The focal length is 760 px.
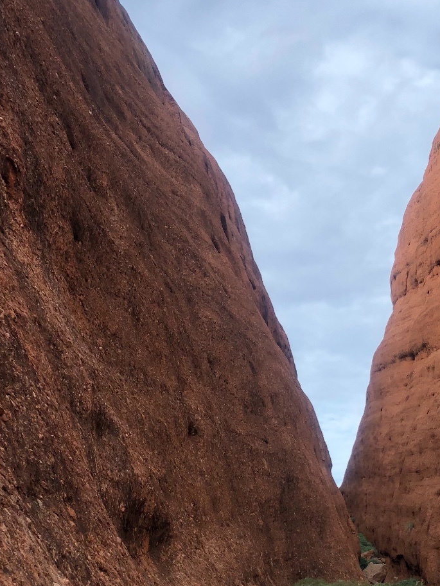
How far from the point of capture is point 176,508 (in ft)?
50.5

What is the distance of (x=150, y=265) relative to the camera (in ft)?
63.5

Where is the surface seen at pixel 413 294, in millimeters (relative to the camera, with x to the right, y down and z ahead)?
(9231, 215, 36999)

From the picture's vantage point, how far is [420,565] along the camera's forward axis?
27.3 metres

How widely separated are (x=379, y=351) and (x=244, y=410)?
1753 cm

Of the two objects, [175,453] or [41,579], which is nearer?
[41,579]

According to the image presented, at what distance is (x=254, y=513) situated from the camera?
20.8m

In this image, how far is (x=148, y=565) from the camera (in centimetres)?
1343

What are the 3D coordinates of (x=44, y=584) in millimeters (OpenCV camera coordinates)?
(-1533, 2528, 6207)

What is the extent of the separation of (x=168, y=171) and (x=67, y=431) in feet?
57.7

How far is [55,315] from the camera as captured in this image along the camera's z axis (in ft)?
38.9

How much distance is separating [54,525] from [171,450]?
8.72 m

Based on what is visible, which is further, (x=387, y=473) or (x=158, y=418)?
(x=387, y=473)

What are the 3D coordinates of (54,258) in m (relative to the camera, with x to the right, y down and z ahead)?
(-2.96, -0.56, 13.64)

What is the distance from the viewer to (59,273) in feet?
44.7

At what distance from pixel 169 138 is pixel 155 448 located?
15.7 m

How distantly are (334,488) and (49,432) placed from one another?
79.0ft

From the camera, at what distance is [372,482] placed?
34452 millimetres

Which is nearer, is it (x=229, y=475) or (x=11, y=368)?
(x=11, y=368)

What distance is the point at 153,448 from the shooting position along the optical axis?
49.7 feet

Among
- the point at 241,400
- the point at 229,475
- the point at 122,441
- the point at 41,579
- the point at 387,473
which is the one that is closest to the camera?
the point at 41,579

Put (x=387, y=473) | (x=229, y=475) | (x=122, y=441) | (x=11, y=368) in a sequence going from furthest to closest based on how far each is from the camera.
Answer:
(x=387, y=473)
(x=229, y=475)
(x=122, y=441)
(x=11, y=368)

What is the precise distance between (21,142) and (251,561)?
11.9m
